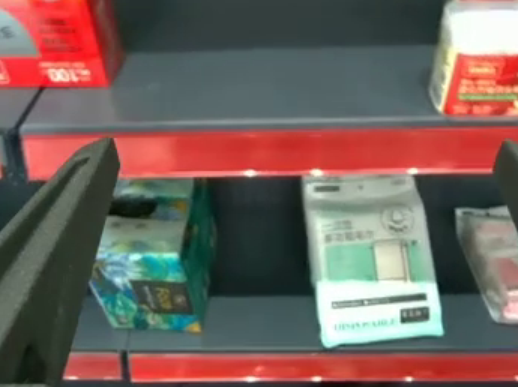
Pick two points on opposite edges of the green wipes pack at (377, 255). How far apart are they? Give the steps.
Physical size ≈ 17.9 cm
Endpoints: (309, 263), (430, 250)
Size in pixels = √((430 − 309)² + (263 − 250)²) = 122 px
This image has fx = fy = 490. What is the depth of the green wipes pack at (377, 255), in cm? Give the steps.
Depth = focal length × physical size / size in pixels = 490 × 17.9 / 122 = 71.9 cm
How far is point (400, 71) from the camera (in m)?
0.477
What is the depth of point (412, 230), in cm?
72.5
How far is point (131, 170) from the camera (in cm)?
42.4
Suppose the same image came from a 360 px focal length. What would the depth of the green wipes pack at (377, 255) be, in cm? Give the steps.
Depth = focal length × physical size / size in pixels = 360 × 17.9 / 122 = 52.8 cm
